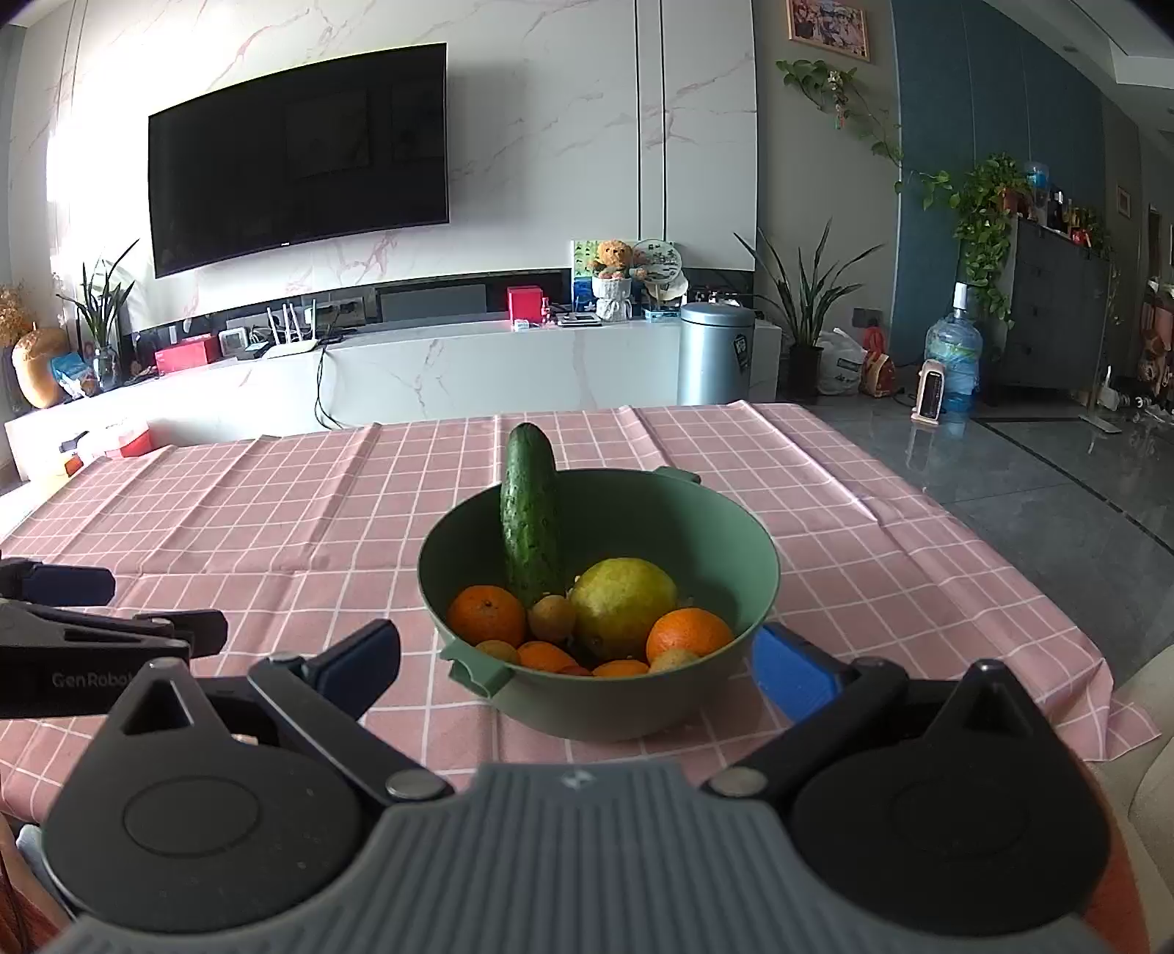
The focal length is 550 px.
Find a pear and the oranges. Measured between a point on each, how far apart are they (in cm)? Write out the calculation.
Pear: at (624, 605), depth ~ 28.8 cm
Oranges: at (485, 615), depth ~ 27.6 cm
Difference in the image plane ~ 7.2 cm
Depth difference = 28.8 - 27.6 = 1.2 cm
Total distance = sqrt(difference in the image plane**2 + depth difference**2) = sqrt(7.2**2 + 1.2**2) = 7.3 cm
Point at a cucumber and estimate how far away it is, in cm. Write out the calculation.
Pixel: (529, 514)
Edge pixels: (500, 518), (558, 514)
Apparent span = sqrt((558 - 500)**2 + (518 - 514)**2) = 58 px
True span ~ 3.5 cm
Depth = focal length * true span / apparent span = 550 * 3.5 / 58 = 33.2 cm
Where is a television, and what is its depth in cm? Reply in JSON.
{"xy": [293, 153], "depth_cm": 145.7}
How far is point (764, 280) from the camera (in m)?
2.041
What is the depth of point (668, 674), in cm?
20.8
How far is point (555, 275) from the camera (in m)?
1.943
